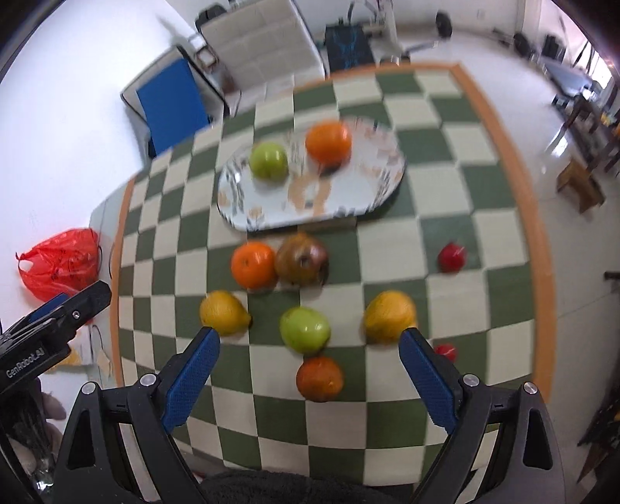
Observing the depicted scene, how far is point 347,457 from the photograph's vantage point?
0.24 m

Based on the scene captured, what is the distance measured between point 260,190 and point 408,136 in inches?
9.47

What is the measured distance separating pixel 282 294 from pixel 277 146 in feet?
0.67

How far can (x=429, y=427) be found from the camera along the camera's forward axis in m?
0.22

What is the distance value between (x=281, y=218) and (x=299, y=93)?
274 millimetres

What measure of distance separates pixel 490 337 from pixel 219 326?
345 mm

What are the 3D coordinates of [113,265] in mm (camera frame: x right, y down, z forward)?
(-515, 7, 479)

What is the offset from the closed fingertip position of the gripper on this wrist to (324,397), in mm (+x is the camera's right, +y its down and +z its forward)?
(16, 110, 102)

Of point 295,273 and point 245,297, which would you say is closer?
point 295,273

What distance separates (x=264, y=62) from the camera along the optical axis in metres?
0.75

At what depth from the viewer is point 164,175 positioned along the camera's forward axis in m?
0.46

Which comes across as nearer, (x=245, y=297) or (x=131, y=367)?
(x=245, y=297)

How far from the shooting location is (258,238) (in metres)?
0.34

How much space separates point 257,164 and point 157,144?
0.91 metres

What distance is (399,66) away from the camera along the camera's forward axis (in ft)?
1.07

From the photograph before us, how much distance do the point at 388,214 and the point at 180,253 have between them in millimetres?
354

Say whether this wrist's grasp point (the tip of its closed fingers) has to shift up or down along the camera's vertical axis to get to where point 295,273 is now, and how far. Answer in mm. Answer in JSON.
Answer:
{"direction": "up", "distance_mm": 25}

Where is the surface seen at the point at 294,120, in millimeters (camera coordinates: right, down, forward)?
(-24, -250, 368)

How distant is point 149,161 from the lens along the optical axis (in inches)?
36.80

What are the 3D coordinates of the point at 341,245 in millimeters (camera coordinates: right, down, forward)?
(43, -22, 304)

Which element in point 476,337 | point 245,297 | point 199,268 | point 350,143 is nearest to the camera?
point 476,337

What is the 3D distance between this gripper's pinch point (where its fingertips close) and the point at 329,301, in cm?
16.9

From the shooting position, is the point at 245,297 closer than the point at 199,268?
Yes

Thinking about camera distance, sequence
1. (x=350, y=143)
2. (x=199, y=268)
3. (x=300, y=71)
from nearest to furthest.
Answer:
(x=350, y=143), (x=199, y=268), (x=300, y=71)

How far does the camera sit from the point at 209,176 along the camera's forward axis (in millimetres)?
406

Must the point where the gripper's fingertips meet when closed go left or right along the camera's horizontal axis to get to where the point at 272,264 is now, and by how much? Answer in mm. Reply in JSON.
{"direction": "left", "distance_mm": 45}

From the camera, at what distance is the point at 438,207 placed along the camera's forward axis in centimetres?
27.1
